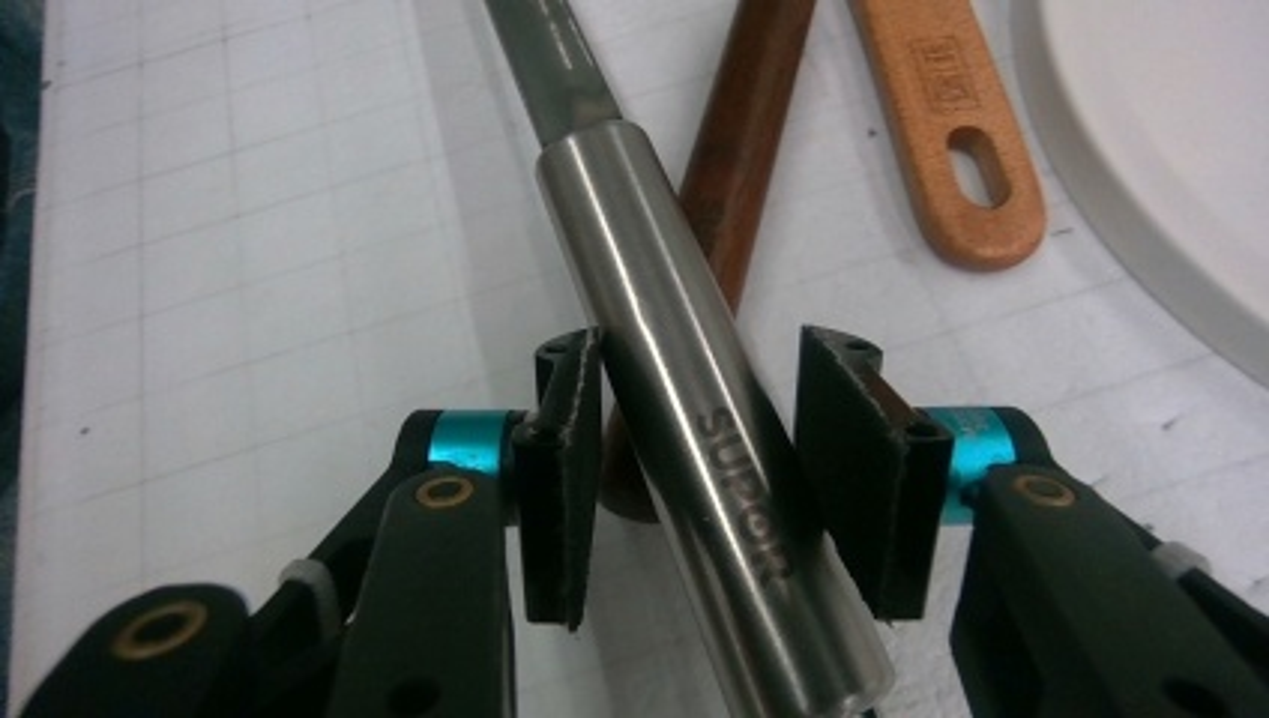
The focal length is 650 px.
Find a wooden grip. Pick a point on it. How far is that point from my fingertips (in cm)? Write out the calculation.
Where the fingertips would meet: pixel (687, 395), depth ≈ 11.2 cm
Wooden grip: pixel (950, 112), depth ≈ 13.7 cm
Ahead = object depth − fingertip depth = 13.7 − 11.2 = 2.5 cm
Right of the fingertips ≈ 5.8 cm
Down from the fingertips ≈ -5.9 cm
Distance = √(ahead² + right² + down²) = √(2.5² + 5.8² + (-5.9)²) = 8.6 cm
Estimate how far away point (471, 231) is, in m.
0.15
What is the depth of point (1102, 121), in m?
0.13
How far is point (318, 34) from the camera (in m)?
0.17
